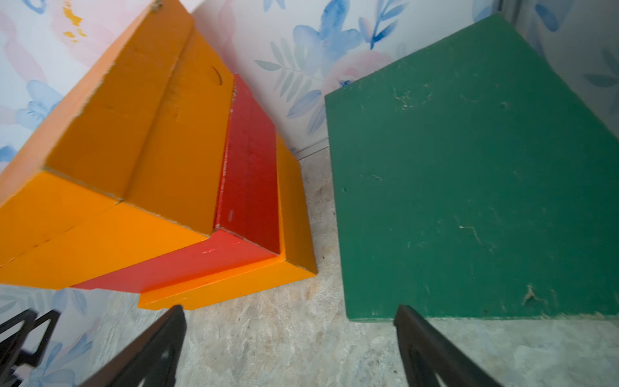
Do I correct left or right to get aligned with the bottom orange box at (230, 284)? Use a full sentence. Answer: Compared with the jaws, the bottom orange box at (230, 284) is off to the left.
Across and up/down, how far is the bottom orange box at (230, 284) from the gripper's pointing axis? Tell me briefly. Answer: Go 112 millimeters left and 205 millimeters down.
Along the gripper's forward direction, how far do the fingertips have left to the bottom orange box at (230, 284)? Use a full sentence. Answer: The gripper's remaining advance to be level with the bottom orange box at (230, 284) is 203 millimeters.
